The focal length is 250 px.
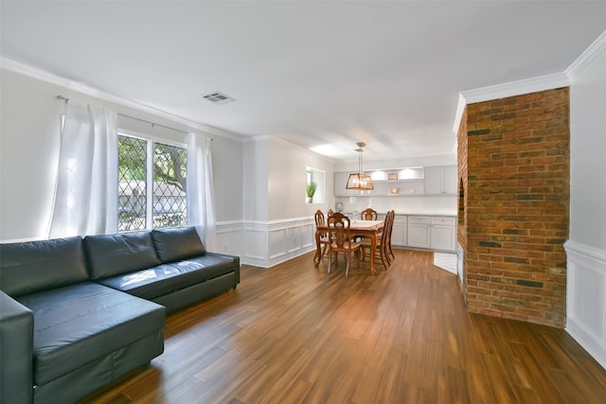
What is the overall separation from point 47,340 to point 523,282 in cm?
396

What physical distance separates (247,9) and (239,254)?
13.3ft

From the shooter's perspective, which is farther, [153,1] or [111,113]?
[111,113]

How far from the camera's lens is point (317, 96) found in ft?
9.48

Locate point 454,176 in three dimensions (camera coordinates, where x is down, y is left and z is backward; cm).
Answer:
(-63, -375, -609)

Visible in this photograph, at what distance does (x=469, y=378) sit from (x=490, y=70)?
2.64 m

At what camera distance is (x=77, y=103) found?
2650mm

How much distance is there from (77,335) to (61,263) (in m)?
1.21

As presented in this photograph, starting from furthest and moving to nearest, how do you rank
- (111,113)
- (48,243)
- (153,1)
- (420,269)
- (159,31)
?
(420,269) > (111,113) > (48,243) > (159,31) > (153,1)

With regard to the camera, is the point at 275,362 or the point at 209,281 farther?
the point at 209,281

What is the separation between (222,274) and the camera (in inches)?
128

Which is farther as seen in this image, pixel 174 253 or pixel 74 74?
pixel 174 253

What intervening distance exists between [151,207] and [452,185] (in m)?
6.42

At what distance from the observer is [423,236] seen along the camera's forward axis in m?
6.15

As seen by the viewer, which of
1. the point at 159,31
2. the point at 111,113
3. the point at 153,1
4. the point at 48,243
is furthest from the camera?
the point at 111,113

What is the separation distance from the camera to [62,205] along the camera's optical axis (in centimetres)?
254

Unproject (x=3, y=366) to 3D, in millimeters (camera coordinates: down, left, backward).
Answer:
(816, 1484, -1215)

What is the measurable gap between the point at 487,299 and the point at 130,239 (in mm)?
4161

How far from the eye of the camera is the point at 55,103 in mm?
2559

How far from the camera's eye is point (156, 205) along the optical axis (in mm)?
3572

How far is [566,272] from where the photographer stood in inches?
94.2

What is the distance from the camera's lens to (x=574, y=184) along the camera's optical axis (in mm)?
2328

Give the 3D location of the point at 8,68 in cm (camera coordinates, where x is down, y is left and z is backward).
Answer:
(-122, 269, -225)
